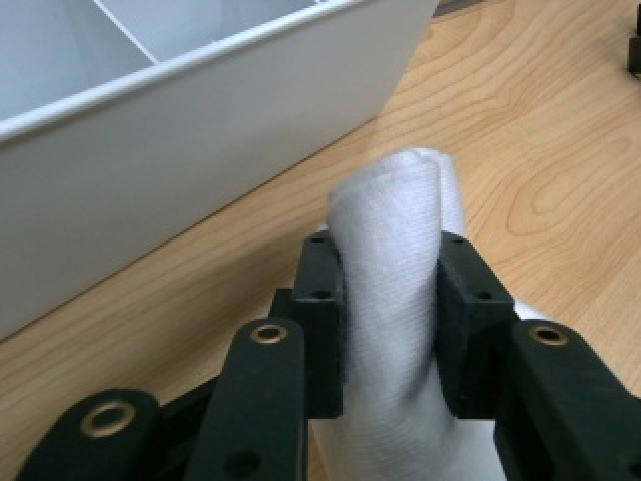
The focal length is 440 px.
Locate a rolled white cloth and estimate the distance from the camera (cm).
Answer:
(393,249), 8.6 cm

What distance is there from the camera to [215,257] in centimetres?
19.8

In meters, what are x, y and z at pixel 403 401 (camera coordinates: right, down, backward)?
(0.016, 0.031, -0.084)

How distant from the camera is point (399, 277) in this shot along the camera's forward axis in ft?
0.280

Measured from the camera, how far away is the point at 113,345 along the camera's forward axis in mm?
169

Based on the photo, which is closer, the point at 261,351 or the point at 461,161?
the point at 261,351

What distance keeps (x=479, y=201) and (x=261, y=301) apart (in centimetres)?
14.1

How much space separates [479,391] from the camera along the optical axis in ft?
0.253

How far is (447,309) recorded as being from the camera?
8.1cm

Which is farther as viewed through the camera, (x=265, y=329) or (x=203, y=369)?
(x=203, y=369)

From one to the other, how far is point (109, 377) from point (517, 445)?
0.146 meters

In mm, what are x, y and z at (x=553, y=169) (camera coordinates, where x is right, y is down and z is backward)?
(154, -47, -279)

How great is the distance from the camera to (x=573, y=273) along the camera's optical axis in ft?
0.792

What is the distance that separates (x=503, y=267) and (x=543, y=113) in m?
0.141

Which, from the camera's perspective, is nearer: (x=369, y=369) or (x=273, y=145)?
(x=369, y=369)

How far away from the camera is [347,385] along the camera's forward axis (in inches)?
3.44

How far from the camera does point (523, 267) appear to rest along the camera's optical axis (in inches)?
9.28

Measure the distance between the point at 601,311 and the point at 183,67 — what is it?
241 mm
